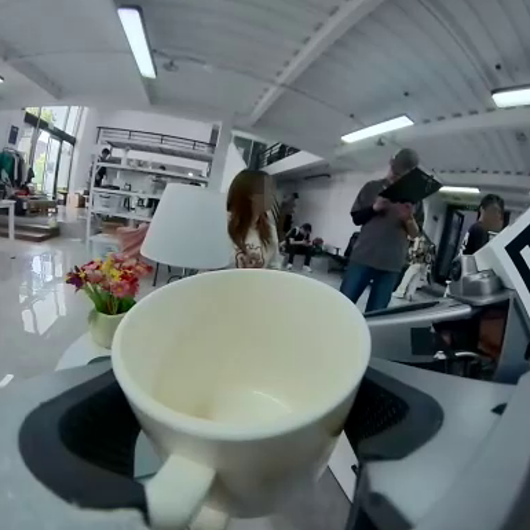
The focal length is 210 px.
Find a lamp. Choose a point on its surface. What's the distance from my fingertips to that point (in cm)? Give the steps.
Where the fingertips would meet: at (252, 351), depth ≈ 11.0 cm
Lamp: at (186, 236), depth ≈ 40.6 cm
Forward = object depth - fingertip depth = 40.6 - 11.0 = 29.6 cm
Right of the fingertips ≈ -11.1 cm
Down from the fingertips ≈ -9.3 cm
Distance = √(forward² + right² + down²) = √(29.6² + (-11.1)² + (-9.3)²) = 33.0 cm
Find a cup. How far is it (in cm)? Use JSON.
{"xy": [241, 368], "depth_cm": 10.5}
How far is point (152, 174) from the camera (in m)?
3.16
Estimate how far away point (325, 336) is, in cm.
8.7
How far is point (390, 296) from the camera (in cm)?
127.3
